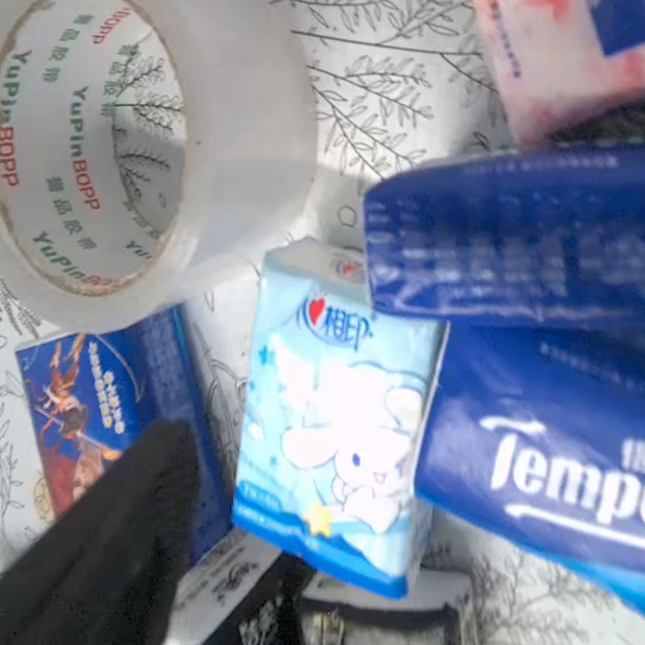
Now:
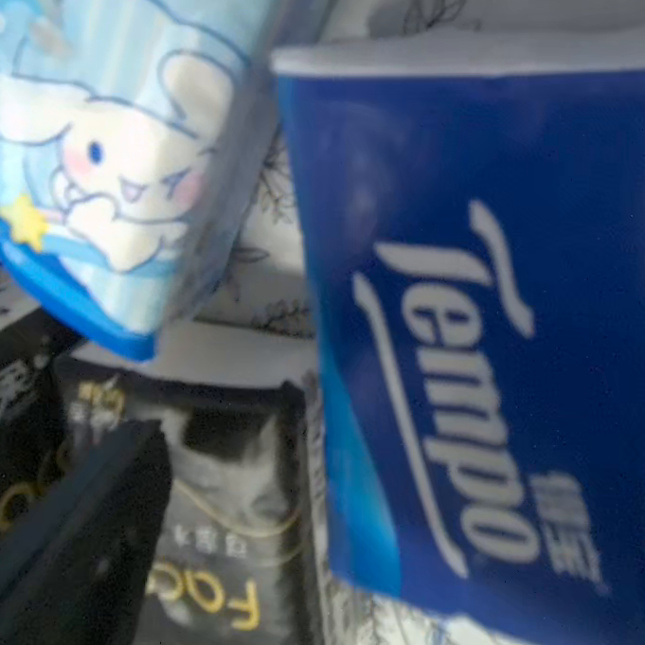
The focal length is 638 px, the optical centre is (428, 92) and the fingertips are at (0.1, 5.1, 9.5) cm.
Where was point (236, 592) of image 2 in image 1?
out of view
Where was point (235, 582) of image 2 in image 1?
out of view
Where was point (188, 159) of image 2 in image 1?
[406, 448]
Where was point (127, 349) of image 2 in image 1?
[389, 590]
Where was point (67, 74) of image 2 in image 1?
[333, 418]
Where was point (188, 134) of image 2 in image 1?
[404, 433]
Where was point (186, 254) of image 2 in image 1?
[413, 510]
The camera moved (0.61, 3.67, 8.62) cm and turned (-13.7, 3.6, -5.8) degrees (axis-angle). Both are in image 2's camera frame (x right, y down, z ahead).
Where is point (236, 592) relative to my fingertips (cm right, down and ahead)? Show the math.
In image 1: out of view, so can't triangulate
Depth by eye ≈ 10.4 cm
Right of the camera ≈ -3.1 cm
Down from the camera ≈ 7.6 cm
From the fingertips = (right, down, depth) - fingertips = (-3.1, 7.6, 10.4) - (0.1, 5.1, 9.5) = (-3.2, 2.5, 0.9) cm
Between the fingers? no
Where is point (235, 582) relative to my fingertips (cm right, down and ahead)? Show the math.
In image 1: out of view, so can't triangulate
Depth by eye ≈ 10.4 cm
Right of the camera ≈ -3.2 cm
Down from the camera ≈ 7.5 cm
From the fingertips = (right, down, depth) - fingertips = (-3.2, 7.5, 10.4) - (0.1, 5.1, 9.5) = (-3.3, 2.4, 0.9) cm
Between the fingers? no
